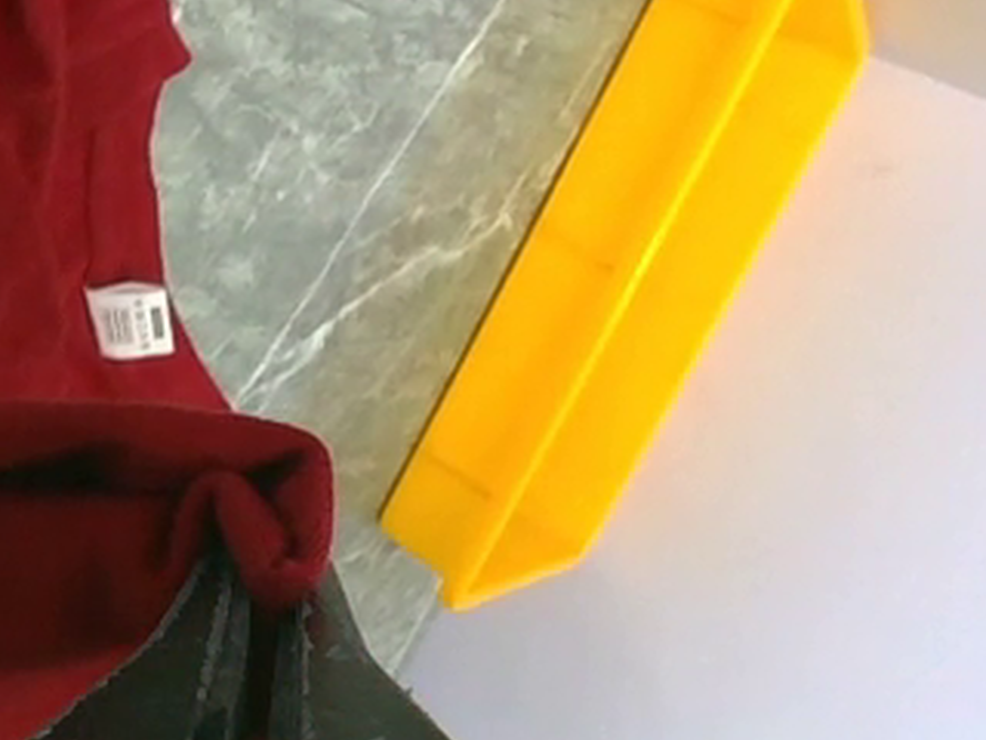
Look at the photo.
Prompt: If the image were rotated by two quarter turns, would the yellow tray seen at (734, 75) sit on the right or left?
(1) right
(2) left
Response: (2) left

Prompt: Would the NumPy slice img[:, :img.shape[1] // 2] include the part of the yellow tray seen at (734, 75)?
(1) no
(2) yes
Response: (1) no

